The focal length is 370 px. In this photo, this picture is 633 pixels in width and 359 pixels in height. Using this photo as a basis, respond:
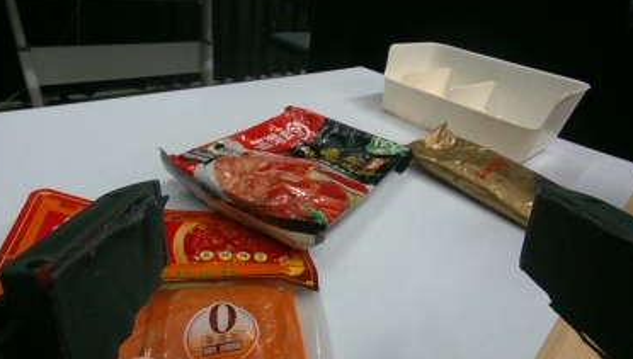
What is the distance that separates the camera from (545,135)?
0.450 metres

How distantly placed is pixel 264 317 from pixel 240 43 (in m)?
2.529

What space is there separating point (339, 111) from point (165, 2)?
68.28 inches

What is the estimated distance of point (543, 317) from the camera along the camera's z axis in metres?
0.244

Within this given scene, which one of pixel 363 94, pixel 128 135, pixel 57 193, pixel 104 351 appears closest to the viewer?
pixel 104 351

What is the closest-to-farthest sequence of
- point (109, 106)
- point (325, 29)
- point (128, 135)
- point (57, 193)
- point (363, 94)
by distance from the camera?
point (57, 193)
point (128, 135)
point (109, 106)
point (363, 94)
point (325, 29)

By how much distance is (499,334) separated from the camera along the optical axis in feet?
0.745

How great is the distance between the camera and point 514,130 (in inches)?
16.79

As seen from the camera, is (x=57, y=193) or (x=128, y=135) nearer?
(x=57, y=193)

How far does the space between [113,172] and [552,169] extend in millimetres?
489

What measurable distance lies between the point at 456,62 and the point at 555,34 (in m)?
0.468

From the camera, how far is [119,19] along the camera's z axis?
1750 millimetres

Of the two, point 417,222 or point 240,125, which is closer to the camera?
point 417,222

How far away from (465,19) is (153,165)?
1.045 meters

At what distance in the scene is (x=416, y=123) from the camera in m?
0.521

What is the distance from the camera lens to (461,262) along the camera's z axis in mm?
281

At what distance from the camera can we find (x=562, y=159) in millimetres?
492

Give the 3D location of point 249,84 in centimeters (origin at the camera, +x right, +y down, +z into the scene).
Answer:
(-10.6, -15.0, 58.4)

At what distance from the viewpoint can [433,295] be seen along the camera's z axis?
0.248m

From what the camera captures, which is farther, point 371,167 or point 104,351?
point 371,167

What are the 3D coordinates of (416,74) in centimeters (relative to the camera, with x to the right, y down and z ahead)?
(14.4, -15.2, 53.8)

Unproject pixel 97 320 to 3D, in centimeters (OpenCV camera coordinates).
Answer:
(-3.7, 2.4, 6.2)

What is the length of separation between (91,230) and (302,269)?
0.183 m
